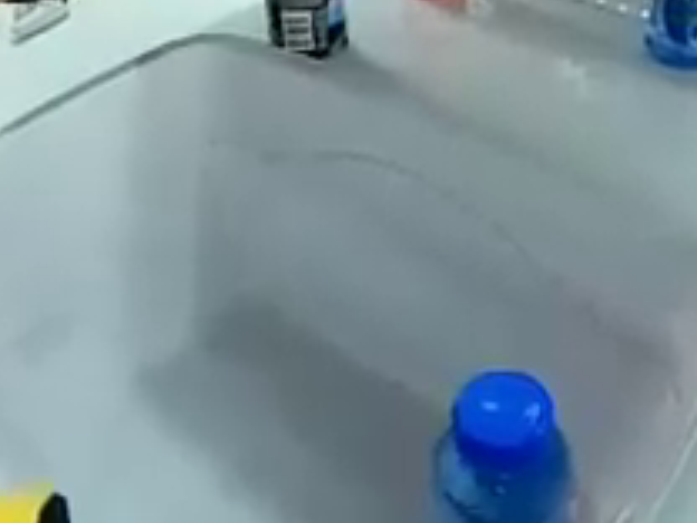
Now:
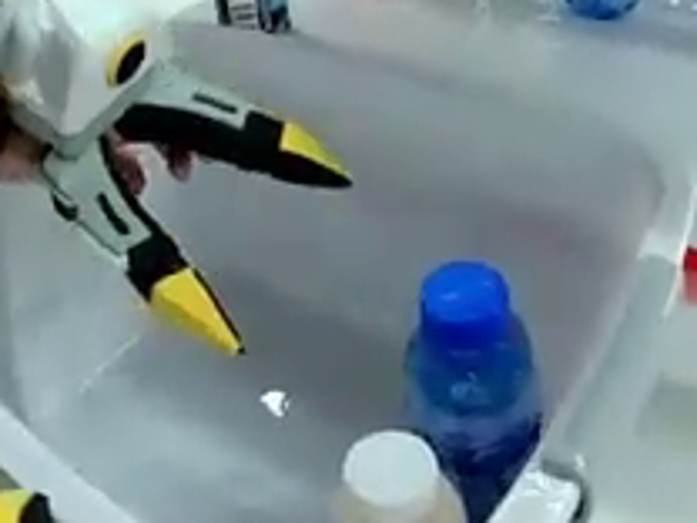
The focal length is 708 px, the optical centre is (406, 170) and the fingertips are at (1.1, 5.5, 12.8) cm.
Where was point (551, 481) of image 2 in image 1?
out of view
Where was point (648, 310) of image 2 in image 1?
out of view
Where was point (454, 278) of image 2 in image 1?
[496, 389]
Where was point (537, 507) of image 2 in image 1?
out of view
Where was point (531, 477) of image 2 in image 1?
out of view
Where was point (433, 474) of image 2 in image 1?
out of view
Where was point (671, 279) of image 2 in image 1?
out of view
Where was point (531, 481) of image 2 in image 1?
out of view
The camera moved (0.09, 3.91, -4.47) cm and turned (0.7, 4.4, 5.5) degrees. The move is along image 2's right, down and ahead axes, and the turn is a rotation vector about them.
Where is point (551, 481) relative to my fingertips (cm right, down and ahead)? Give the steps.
Match in image 1: out of view, so can't triangulate
Depth by eye ≈ 20.6 cm
Right of the camera ≈ 4.6 cm
Down from the camera ≈ 9.9 cm
From the fingertips = (right, down, depth) − fingertips = (4.6, 9.9, 20.6) − (1.1, 5.5, 12.8) = (3.5, 4.4, 7.8) cm
Between the fingers? no
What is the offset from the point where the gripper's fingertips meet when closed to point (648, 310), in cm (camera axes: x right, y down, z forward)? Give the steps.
Match in image 1: out of view, so can't triangulate
Depth by eye ≈ 25.7 cm
Right of the camera ≈ 9.3 cm
Down from the camera ≈ 5.4 cm
From the fingertips = (right, down, depth) − fingertips = (9.3, 5.4, 25.7) − (1.1, 5.5, 12.8) = (8.2, -0.1, 12.9) cm
Between the fingers? no
